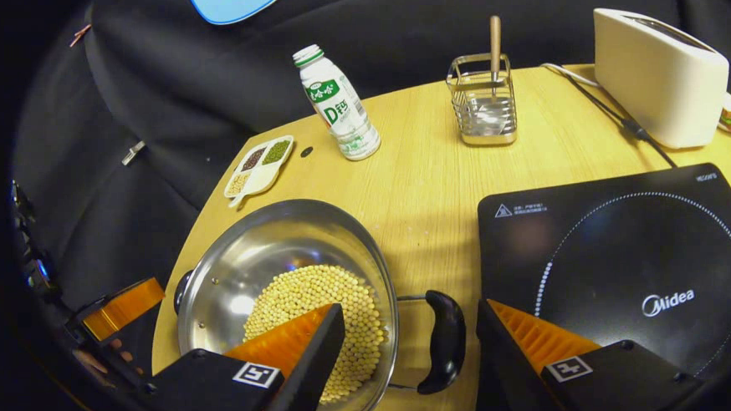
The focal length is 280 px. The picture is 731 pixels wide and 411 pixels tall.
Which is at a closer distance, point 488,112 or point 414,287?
point 414,287

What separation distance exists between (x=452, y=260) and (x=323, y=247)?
0.409ft

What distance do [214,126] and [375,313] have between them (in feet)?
2.48

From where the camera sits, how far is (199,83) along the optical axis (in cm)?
55.1

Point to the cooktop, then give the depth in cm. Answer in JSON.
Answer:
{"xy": [623, 261], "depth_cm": 11.4}

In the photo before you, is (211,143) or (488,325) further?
(211,143)

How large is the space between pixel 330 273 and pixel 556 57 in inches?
27.50

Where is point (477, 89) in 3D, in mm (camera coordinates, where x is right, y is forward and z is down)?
(120, 250, -145)

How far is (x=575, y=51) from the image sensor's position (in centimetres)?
39.0

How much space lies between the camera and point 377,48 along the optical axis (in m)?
0.50

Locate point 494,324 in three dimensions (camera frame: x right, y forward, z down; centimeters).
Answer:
(6.0, 10.8, 6.8)

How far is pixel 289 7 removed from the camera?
40.9 centimetres

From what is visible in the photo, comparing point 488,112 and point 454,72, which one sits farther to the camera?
point 454,72

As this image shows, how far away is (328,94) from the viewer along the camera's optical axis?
31.2 centimetres

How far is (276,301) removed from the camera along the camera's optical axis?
254 millimetres

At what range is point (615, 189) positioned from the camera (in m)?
0.15

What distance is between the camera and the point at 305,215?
254mm

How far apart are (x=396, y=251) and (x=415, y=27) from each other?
515 mm
